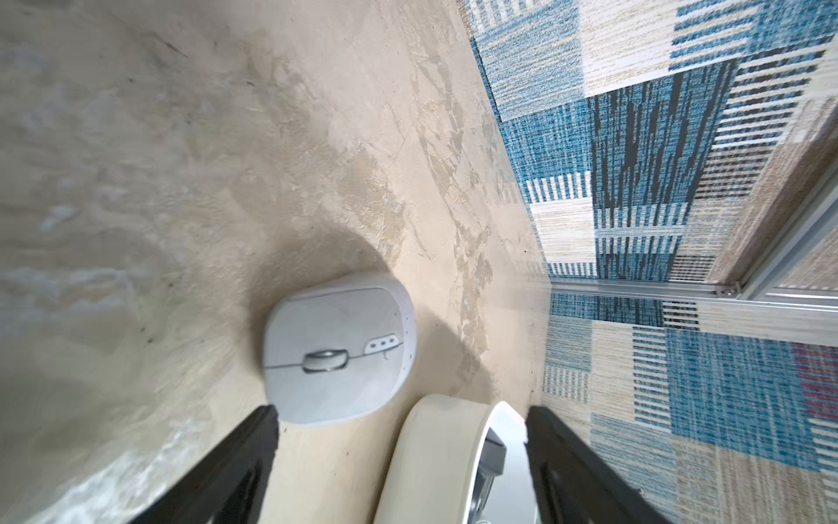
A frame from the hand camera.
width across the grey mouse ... 7.3 centimeters.
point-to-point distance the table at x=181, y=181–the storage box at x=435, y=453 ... 18.9 centimeters.
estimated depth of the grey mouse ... 12.5 centimeters.
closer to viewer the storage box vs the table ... The table.
